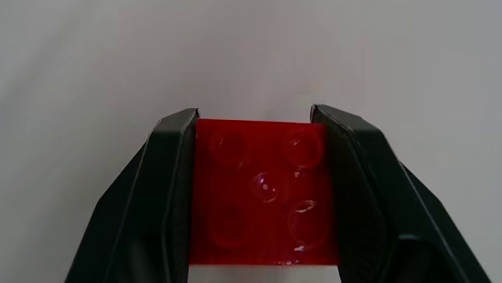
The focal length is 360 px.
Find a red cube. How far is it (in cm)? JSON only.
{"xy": [261, 191], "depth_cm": 7.7}
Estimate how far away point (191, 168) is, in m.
0.076
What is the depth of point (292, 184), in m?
0.078
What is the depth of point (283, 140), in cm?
8.0
